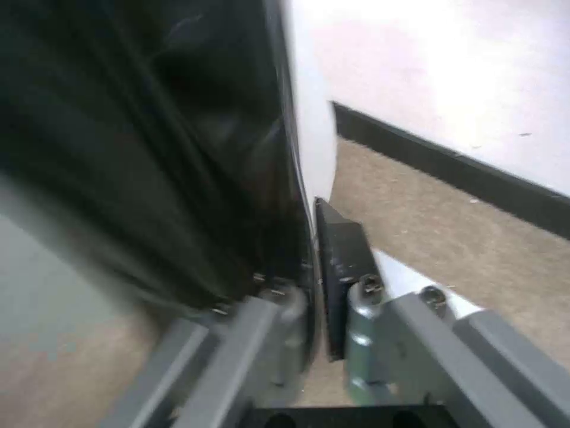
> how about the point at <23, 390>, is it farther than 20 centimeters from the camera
yes
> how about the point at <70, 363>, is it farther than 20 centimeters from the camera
yes
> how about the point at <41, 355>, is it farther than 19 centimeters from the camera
yes
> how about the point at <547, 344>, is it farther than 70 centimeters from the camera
no
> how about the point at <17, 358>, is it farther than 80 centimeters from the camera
no
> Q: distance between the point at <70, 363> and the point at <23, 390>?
about 6.6 centimeters
